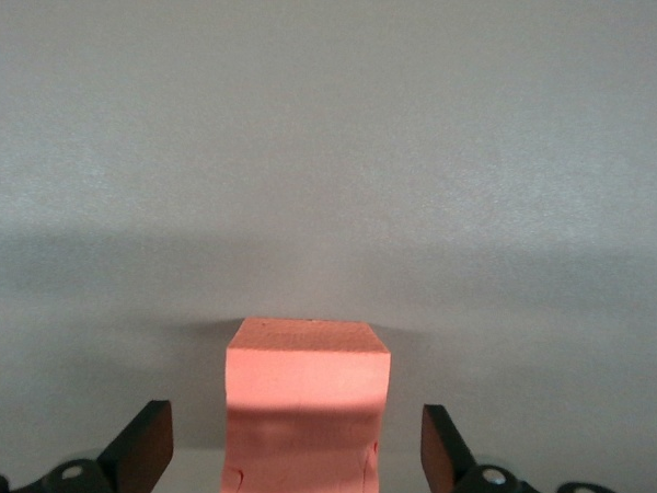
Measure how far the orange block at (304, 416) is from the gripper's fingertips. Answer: It's 1.7 centimeters.
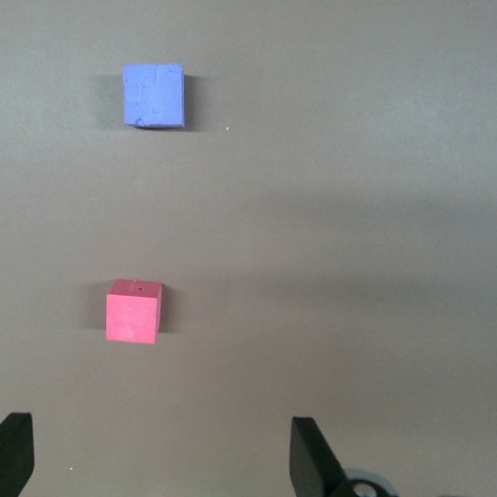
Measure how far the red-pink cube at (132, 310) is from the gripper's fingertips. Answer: It's 35.9 centimeters.
